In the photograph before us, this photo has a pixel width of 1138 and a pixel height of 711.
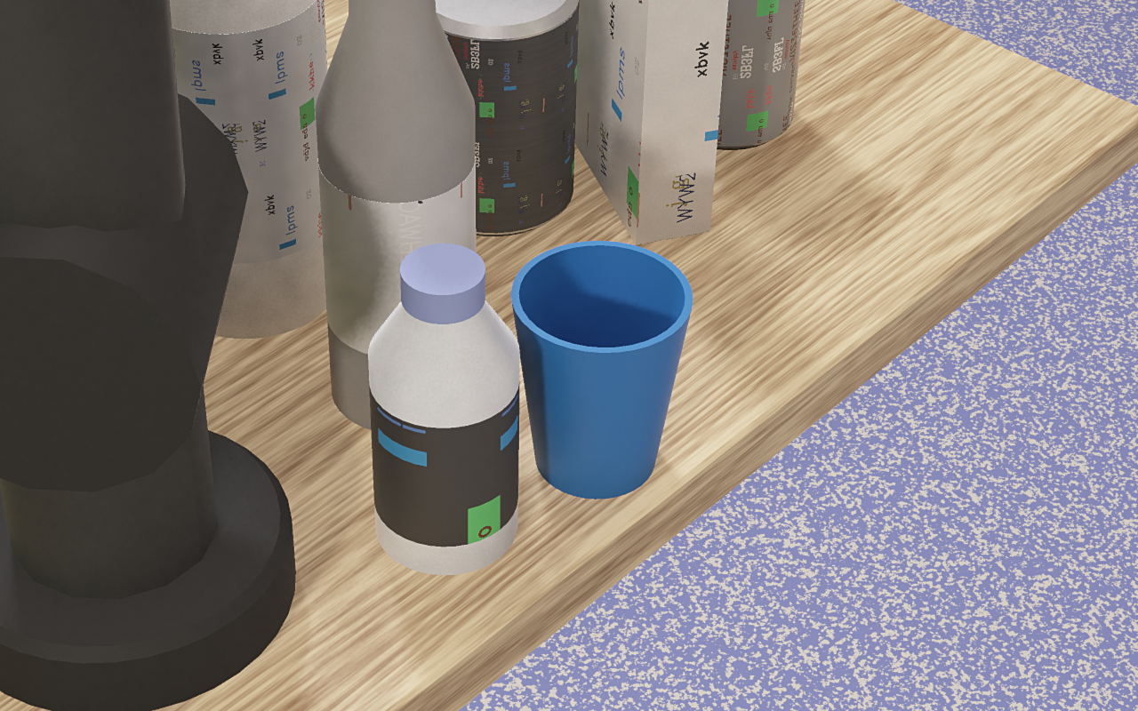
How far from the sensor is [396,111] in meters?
0.817

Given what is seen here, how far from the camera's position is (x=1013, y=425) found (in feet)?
7.652

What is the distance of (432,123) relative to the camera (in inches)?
32.40

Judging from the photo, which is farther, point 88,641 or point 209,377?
point 209,377

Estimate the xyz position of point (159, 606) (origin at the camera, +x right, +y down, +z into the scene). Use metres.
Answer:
(-0.143, 0.088, 0.785)

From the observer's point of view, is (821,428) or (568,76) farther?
(821,428)

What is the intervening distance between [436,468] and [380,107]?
13.2 cm

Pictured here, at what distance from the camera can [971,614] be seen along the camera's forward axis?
2121mm

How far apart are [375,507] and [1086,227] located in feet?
6.190

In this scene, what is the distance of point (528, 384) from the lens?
860mm

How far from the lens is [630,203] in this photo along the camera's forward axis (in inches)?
39.63

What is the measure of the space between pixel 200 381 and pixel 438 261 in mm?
122

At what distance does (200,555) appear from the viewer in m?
0.801

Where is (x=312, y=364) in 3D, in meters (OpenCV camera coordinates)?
(-0.107, 0.004, 0.943)

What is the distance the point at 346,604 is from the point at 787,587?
134.4cm

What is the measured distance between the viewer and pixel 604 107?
1.018 meters

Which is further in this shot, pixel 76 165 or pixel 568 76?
pixel 568 76
